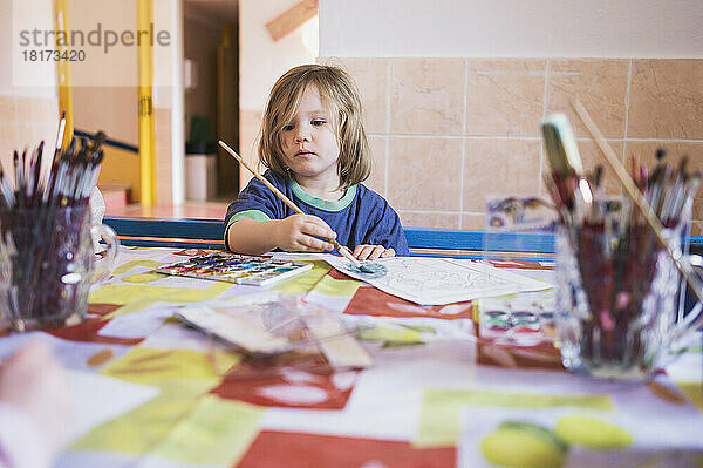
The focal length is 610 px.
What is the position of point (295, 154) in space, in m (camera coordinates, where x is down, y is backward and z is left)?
(-0.17, -1.33, 0.12)

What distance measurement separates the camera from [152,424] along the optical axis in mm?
396

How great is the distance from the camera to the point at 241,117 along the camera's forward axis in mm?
4578

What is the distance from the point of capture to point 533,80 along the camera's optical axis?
67.8 inches

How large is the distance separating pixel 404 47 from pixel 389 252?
2.92ft

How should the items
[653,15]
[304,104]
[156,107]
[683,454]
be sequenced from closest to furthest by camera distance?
[683,454]
[304,104]
[653,15]
[156,107]

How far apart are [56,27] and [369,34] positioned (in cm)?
379

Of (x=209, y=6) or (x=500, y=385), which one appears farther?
(x=209, y=6)

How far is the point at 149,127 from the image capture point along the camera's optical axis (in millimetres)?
5125

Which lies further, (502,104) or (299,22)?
(299,22)

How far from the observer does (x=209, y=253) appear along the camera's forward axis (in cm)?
102

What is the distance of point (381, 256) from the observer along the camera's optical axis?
1078 mm

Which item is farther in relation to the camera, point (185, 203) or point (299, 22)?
point (185, 203)

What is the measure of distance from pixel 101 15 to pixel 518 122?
447 cm

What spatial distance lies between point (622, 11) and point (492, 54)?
364 mm

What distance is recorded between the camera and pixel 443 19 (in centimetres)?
175

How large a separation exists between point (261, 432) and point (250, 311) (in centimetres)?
25

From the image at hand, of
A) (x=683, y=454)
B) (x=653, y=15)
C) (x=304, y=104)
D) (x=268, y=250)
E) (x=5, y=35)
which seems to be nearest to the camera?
(x=683, y=454)

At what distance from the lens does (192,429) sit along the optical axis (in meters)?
0.39

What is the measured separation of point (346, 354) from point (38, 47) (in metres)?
4.67

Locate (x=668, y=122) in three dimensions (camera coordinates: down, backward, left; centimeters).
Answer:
(-31, -169, -88)

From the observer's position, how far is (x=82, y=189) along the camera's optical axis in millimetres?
625

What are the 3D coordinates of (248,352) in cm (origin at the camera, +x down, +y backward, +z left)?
(10, -51, 9)
